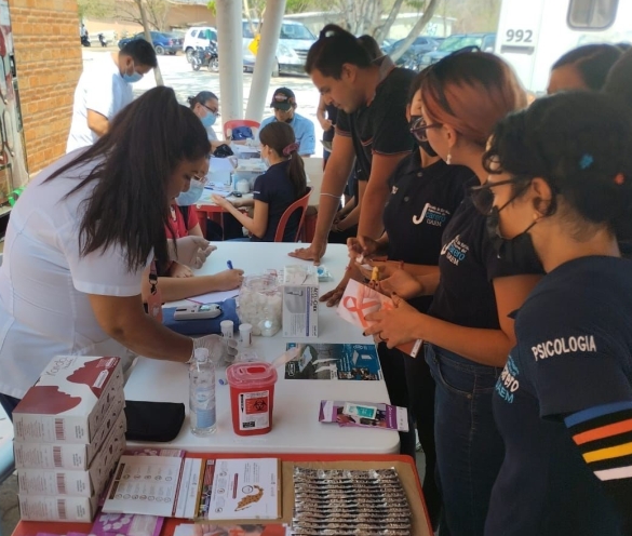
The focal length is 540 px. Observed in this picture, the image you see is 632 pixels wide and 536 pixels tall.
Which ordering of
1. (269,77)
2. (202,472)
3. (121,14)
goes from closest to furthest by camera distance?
(202,472)
(269,77)
(121,14)

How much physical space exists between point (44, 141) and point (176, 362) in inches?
182

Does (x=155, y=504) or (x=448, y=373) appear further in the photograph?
(x=448, y=373)

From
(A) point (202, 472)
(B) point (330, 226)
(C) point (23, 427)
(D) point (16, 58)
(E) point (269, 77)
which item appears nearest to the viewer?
(C) point (23, 427)

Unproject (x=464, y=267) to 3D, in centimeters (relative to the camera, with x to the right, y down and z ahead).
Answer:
(32, 0, 118)

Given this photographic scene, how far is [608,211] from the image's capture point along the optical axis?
2.60ft

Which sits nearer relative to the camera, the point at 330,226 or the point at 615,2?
the point at 330,226

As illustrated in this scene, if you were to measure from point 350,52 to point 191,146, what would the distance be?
1.04 meters

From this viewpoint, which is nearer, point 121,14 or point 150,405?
point 150,405

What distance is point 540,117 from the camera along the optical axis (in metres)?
0.83

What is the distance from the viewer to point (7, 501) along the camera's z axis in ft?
6.57

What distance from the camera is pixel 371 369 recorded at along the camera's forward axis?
1491 mm

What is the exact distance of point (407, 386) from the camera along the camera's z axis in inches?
69.9

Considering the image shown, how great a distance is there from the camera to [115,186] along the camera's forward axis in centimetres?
117

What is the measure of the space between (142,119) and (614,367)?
104cm

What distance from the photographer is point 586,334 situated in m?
0.72

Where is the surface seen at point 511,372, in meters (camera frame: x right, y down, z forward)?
(0.32, 0.17, 0.90)

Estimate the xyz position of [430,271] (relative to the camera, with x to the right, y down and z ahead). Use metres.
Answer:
(0.33, 0.01, 1.60)

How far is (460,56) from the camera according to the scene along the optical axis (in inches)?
51.0

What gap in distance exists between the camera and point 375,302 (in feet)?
4.82

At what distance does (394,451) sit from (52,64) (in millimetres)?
5469

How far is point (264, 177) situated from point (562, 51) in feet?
12.2

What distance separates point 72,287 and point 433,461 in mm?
1297
